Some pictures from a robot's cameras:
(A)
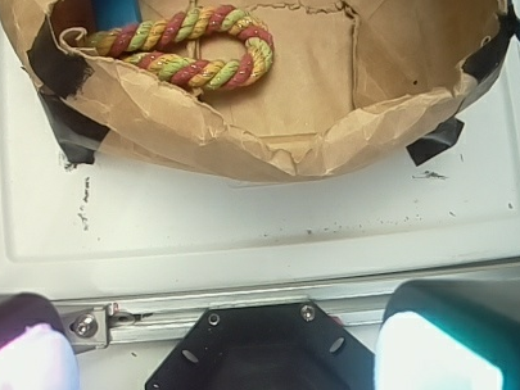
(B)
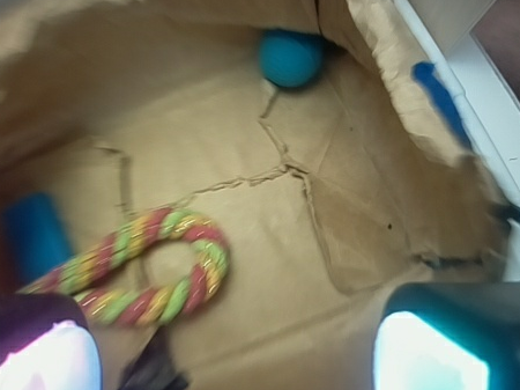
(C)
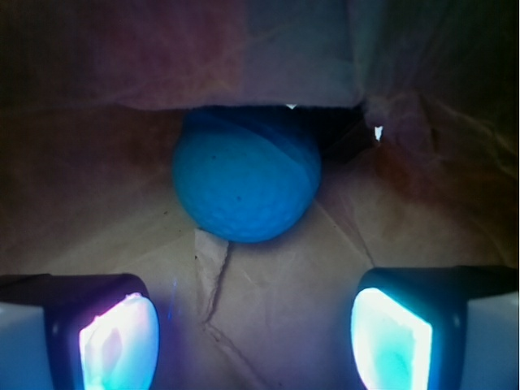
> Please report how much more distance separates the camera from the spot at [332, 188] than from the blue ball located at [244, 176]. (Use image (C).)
28 mm
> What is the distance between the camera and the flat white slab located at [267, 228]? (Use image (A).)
282 mm
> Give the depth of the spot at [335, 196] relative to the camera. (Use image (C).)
90 mm
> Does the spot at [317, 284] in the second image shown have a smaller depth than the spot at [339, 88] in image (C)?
no
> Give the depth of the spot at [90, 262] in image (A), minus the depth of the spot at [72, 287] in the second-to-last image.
75 mm
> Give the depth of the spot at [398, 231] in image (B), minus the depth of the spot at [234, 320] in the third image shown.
161 mm
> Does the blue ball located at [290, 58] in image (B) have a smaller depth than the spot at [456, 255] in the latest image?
no
